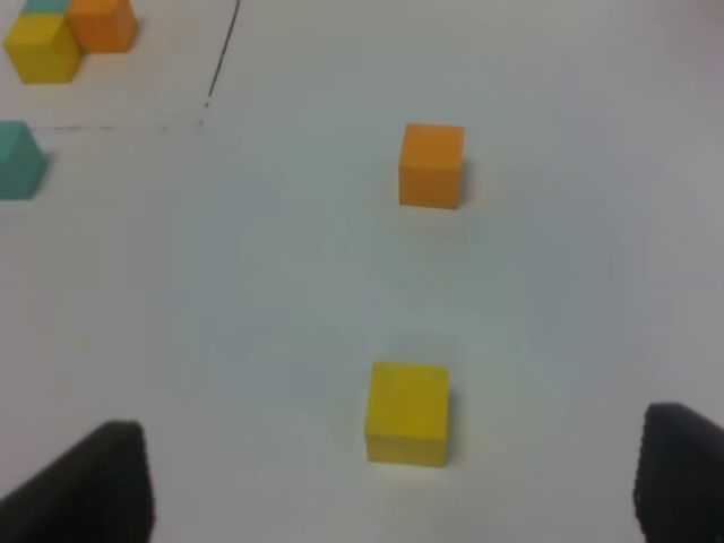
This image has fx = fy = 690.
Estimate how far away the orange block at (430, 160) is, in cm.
43.1
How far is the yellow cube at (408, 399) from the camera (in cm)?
33.5
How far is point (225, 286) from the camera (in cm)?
41.1
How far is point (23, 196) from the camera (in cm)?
45.6
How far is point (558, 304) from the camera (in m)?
0.399
